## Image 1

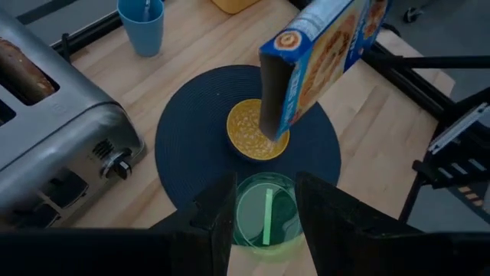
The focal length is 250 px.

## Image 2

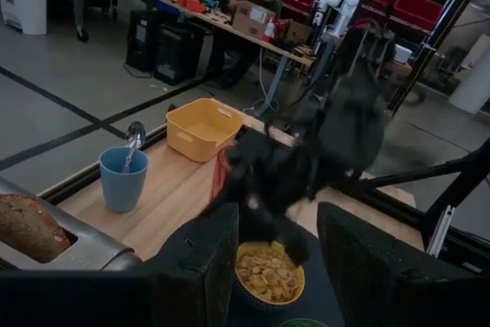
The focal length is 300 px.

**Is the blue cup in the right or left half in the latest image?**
Left.

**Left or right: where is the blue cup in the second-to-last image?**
Left.

